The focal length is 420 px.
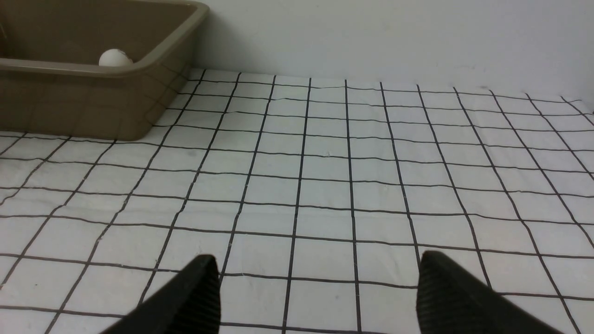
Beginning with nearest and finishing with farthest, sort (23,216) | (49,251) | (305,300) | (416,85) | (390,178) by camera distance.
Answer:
1. (305,300)
2. (49,251)
3. (23,216)
4. (390,178)
5. (416,85)

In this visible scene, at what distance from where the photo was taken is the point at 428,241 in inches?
13.00

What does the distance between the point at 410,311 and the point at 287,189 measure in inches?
5.98

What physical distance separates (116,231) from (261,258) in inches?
4.55

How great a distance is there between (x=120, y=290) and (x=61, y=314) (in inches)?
1.43

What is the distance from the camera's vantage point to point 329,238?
12.97 inches

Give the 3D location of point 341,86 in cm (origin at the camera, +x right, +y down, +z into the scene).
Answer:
(4.7, -11.7, 55.9)

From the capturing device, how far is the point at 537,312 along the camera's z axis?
280 millimetres

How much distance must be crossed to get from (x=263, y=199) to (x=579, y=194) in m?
0.287

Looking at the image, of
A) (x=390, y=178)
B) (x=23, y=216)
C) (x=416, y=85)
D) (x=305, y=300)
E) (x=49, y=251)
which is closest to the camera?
(x=305, y=300)

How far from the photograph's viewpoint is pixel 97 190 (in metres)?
0.367

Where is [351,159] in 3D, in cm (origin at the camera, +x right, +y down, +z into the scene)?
(4.5, -1.5, 42.0)

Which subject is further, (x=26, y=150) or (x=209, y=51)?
(x=209, y=51)

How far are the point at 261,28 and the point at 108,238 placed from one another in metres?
0.341

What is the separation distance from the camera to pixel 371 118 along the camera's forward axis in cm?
49.1

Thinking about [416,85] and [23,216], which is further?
[416,85]

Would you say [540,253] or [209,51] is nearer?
[540,253]

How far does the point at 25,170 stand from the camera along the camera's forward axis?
38.5 cm

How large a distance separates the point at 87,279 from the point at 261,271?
118mm

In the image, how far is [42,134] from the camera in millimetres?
434

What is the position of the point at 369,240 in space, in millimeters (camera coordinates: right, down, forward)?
(49, 51, 329)

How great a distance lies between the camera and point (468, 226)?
0.346m

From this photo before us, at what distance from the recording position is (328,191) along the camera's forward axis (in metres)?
0.378
